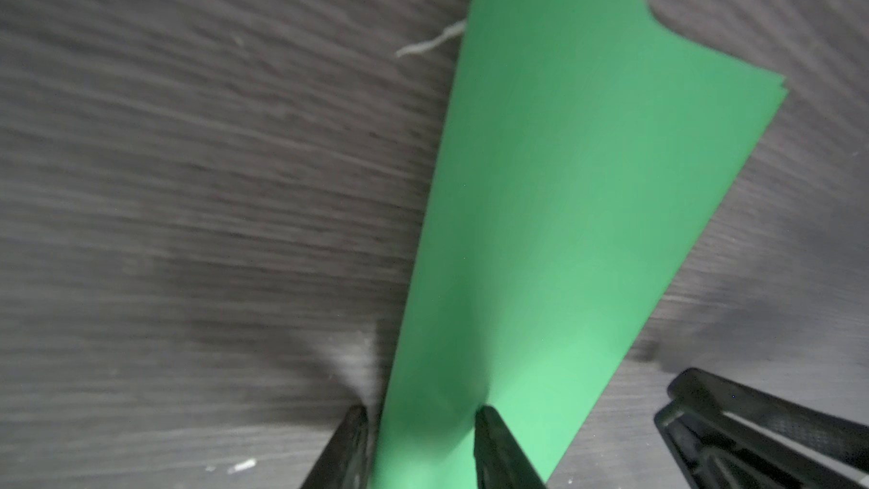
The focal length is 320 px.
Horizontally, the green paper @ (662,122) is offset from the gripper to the right.
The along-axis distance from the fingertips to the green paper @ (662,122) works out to 1.6 cm.
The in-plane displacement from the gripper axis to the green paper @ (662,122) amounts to 5.8 cm to the right and 7.8 cm up.
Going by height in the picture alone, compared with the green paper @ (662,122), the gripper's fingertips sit lower.
